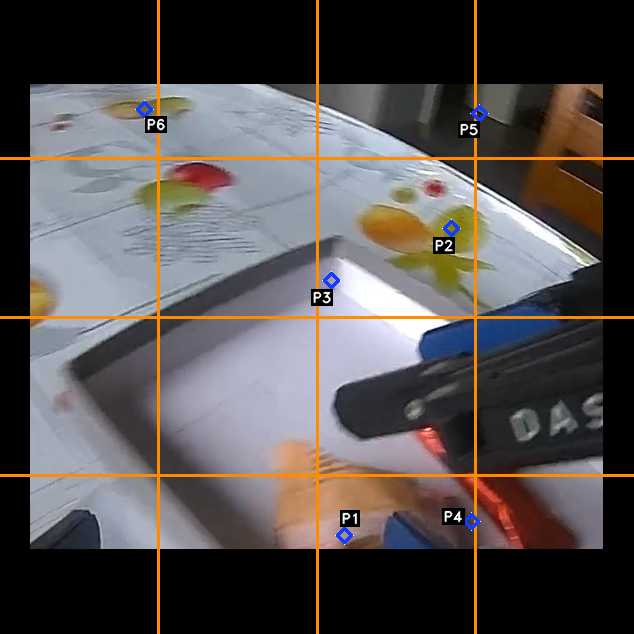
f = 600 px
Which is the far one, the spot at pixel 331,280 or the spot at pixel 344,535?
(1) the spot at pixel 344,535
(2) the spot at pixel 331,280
2
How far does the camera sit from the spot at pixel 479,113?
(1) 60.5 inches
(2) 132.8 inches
2
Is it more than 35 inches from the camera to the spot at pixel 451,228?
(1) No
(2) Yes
1
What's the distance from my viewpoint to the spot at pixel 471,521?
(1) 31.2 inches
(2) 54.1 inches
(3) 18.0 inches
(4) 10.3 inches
4
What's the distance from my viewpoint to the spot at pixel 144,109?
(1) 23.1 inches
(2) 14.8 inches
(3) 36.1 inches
1
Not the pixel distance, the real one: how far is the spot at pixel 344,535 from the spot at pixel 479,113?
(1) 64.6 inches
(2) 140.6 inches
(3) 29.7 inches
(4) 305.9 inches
2
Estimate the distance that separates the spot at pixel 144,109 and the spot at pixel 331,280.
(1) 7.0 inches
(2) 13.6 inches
2
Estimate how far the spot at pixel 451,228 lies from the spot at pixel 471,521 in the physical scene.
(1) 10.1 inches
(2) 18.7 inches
1
